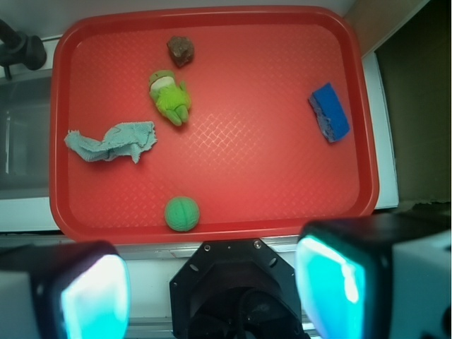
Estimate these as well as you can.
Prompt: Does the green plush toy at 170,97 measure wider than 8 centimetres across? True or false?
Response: False.

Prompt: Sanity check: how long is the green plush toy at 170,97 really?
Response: Lengthwise, the green plush toy at 170,97 comes in at around 7.4 centimetres.

